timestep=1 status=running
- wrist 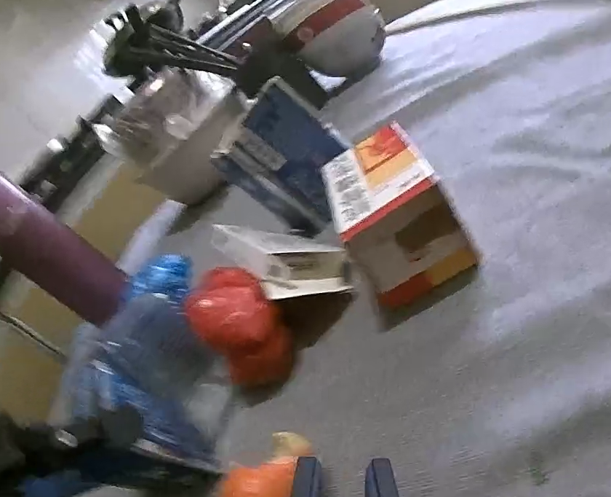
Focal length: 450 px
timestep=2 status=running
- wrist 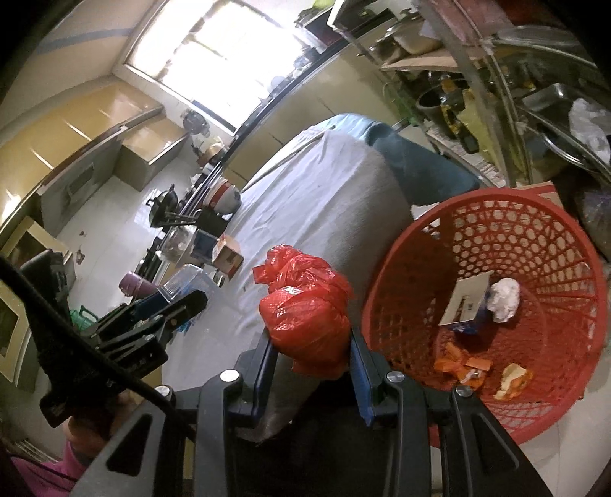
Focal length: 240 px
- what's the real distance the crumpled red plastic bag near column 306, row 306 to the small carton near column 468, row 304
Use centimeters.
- approx 20.4 cm
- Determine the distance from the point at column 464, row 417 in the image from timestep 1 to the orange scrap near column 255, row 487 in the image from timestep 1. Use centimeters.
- Straight line: 7.6 cm.
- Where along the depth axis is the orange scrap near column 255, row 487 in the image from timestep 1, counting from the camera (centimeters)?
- Roughly 13.1 cm.
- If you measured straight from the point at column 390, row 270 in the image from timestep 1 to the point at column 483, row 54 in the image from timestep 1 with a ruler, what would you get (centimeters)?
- My estimate is 26.5 cm.
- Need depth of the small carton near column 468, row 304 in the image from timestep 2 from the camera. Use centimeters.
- Maybe 21.1 cm.
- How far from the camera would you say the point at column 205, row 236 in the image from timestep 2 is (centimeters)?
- Roughly 50.8 cm.
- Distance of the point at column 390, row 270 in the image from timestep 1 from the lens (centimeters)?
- Depth: 18.8 cm.
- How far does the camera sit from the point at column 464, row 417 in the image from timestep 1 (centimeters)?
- It's about 13.8 cm away.
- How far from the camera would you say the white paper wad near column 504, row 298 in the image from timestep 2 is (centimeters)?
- Its depth is about 20.3 cm.
